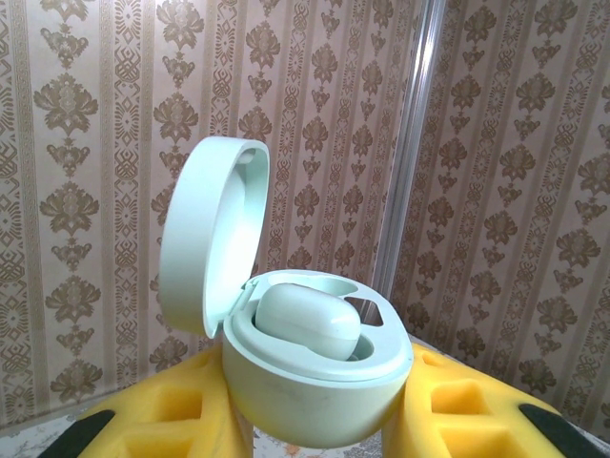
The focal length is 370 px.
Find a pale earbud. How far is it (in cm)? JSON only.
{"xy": [312, 319], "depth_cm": 6.8}
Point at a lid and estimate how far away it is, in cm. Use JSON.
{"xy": [193, 266], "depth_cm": 6.0}
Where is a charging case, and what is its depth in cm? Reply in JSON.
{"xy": [310, 400], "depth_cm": 6.1}
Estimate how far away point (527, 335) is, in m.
0.75
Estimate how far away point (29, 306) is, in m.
0.50
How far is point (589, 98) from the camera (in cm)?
64.9
